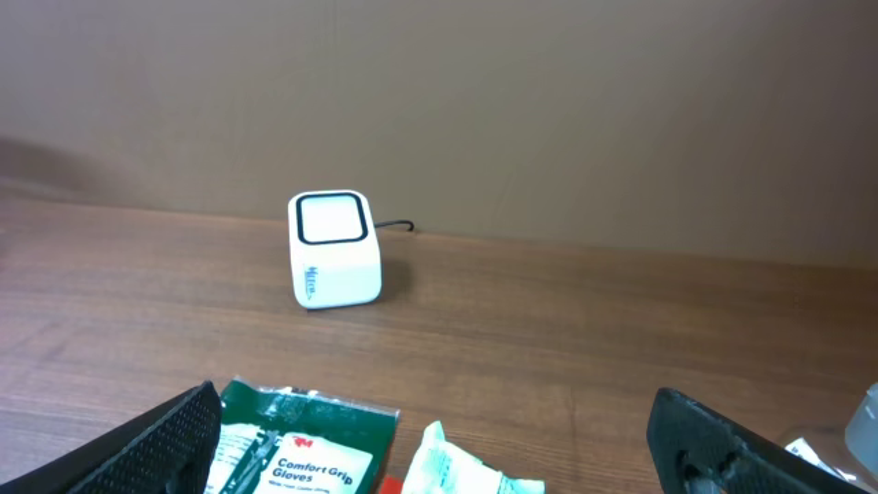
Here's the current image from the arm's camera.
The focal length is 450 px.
Q1. how much do we shift the wrist sideways to center the fingers on the white box-shaped barcode scanner
Reply in plain English.
A1. Roughly 4.1 in left for the white box-shaped barcode scanner.

Q2. To grab the package at 306,439, do I steer left or right? Reply in plain English.
A2. The answer is left.

Q3. How far must the jaws travel forward to reach the level of the package at 306,439? Reply in plain English.
A3. It's 5.7 in.

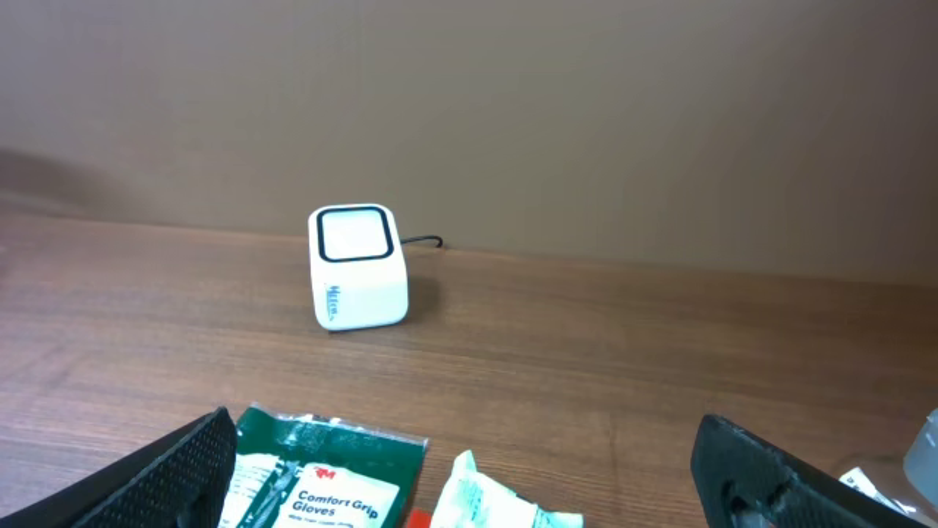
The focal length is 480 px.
Q4. how much do we shift the wrist sideways to center the fingers on the white box-shaped barcode scanner
Reply in plain English.
A4. Roughly 4.1 in left for the white box-shaped barcode scanner.

Q5. To grab the package at 327,471, do I steer left or right? Reply in plain English.
A5. The answer is left.

Q6. How far must the jaws travel forward to reach the level of the white box-shaped barcode scanner? Reply in plain English.
A6. It's 13.5 in.

